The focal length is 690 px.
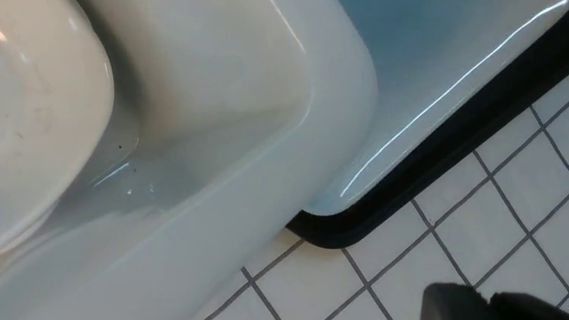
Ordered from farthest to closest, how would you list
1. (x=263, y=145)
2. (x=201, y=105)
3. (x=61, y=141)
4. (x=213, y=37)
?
1. (x=61, y=141)
2. (x=201, y=105)
3. (x=213, y=37)
4. (x=263, y=145)

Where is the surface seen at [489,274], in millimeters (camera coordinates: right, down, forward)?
(109, 61, 382)

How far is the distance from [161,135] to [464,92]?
6.57 inches

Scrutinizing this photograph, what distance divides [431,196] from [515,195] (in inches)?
2.12

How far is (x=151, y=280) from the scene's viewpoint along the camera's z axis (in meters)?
0.17

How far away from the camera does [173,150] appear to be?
27.8 centimetres

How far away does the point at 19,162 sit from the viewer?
0.28 meters

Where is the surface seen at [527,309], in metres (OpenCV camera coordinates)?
(0.036, 0.022, 0.107)

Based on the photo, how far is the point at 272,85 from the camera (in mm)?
211

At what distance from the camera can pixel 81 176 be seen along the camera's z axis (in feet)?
0.99

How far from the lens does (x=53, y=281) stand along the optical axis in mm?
176

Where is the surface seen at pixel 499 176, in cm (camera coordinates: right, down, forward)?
(11.8, 0.9, 39.2)

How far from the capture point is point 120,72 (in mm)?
307

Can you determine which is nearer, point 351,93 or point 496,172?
point 351,93

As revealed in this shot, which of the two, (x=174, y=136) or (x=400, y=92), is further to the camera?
(x=400, y=92)

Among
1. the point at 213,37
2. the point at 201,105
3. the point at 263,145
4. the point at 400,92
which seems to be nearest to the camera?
the point at 263,145

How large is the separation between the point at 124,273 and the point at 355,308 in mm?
202

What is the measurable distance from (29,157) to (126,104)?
52 mm

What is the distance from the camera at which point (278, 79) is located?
0.681 feet

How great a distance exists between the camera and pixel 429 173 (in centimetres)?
37.0

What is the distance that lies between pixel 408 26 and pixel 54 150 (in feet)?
0.64

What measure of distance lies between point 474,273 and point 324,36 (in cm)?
22.3
